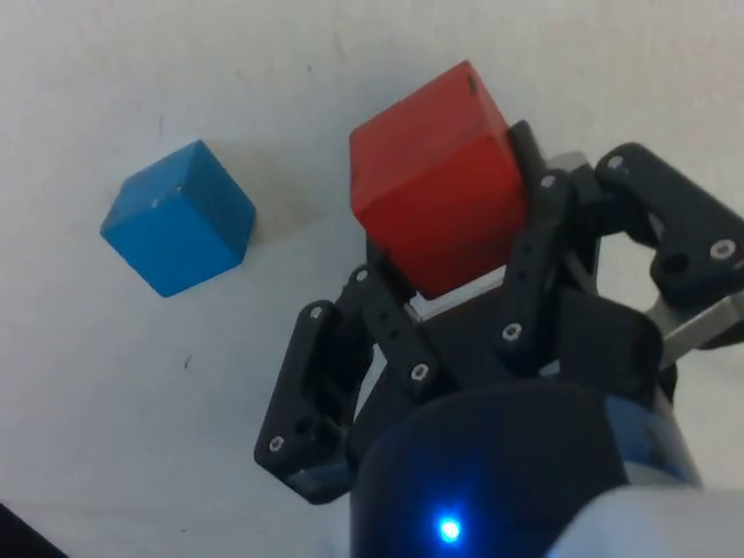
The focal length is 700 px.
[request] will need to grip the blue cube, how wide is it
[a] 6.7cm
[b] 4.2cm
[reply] a
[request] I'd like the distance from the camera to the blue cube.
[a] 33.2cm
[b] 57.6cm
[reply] a
